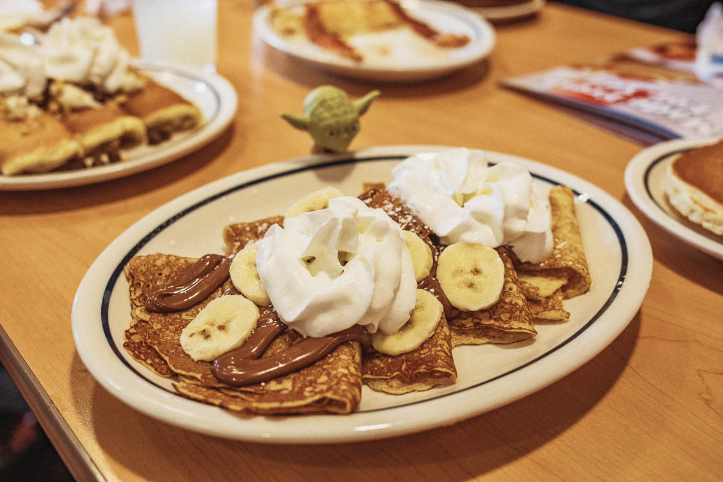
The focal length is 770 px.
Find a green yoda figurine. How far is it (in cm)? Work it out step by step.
Position in the image: (331, 117)
Edge pixels: (296, 128), (378, 96)
Span in pixels = sqrt((378 - 296)^2 + (128 - 96)^2) = 88 px
Actual span ≈ 5.7 cm
Depth = focal length * actual span / span in pixels = 770 * 5.7 / 88 = 49.9 cm
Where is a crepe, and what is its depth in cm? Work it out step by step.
Position in the image: (199, 375)
Edge pixels: (132, 310), (353, 408)
Span in pixels = sqrt((353 - 132)^2 + (408 - 310)^2) = 242 px
Actual span ≈ 10.8 cm
Depth = focal length * actual span / span in pixels = 770 * 10.8 / 242 = 34.4 cm
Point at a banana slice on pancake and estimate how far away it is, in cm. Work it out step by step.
Position in the image: (219, 327)
Edge pixels: (185, 351), (253, 303)
Span in pixels = sqrt((253 - 185)^2 + (351 - 303)^2) = 83 px
Actual span ≈ 3.9 cm
Depth = focal length * actual span / span in pixels = 770 * 3.9 / 83 = 36.2 cm
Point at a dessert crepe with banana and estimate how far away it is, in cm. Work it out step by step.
Position in the image: (355, 294)
Edge pixels: (128, 348), (579, 240)
Span in pixels = sqrt((579 - 128)^2 + (348 - 240)^2) = 464 px
Actual span ≈ 22.3 cm
Depth = focal length * actual span / span in pixels = 770 * 22.3 / 464 = 37.0 cm
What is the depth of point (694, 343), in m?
0.404
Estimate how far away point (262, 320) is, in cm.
36.5
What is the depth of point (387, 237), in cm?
36.8
